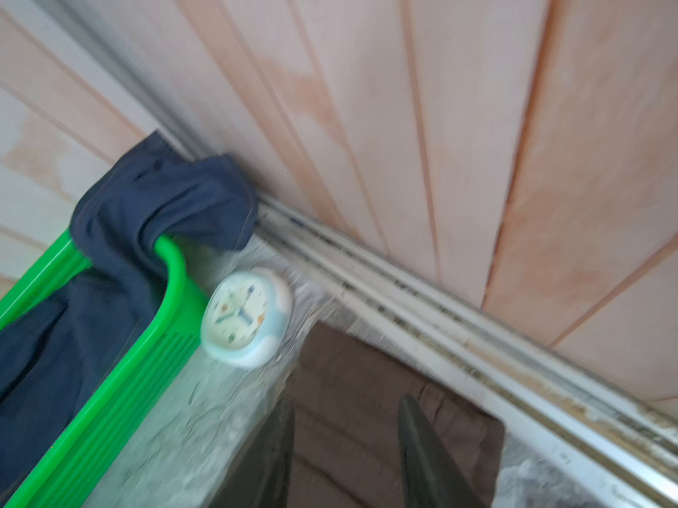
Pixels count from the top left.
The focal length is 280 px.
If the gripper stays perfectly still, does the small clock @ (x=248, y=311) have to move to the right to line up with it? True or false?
True.

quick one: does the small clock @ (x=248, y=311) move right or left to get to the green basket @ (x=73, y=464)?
left

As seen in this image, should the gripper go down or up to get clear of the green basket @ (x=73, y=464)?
up

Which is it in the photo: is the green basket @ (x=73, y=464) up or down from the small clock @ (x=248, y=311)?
down

